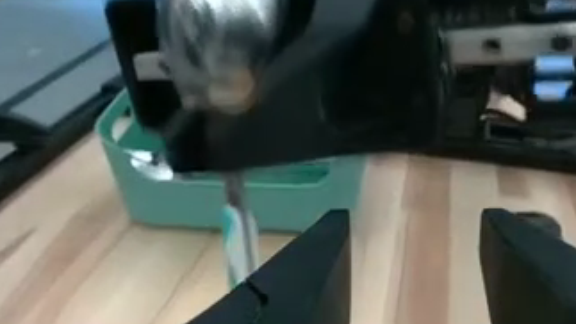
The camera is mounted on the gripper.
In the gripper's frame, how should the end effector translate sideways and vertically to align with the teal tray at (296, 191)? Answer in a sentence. Aligning the claw with the teal tray at (296, 191) in the tool frame takes 6.0 centimetres to the left and 12.6 centimetres down.
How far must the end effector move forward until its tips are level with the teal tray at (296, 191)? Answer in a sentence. The forward offset of the teal tray from the gripper's fingertips along the approach axis is 28.5 centimetres.
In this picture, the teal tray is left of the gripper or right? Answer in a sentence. In this image, the teal tray sits on the gripper's left.
